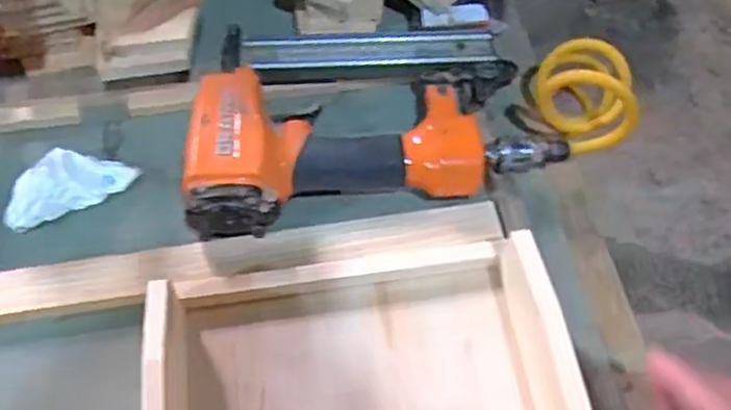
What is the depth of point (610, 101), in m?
0.458
